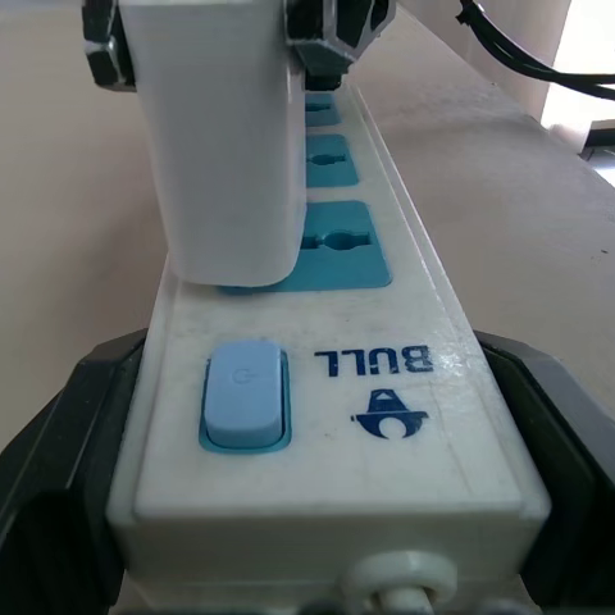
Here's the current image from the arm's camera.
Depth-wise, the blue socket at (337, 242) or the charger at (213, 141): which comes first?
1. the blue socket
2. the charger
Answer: 2
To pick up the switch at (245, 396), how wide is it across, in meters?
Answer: 0.011 m
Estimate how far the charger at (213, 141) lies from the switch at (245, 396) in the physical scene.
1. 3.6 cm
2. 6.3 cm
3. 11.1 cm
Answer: 1
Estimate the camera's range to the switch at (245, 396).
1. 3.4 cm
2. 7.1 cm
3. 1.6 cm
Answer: 2
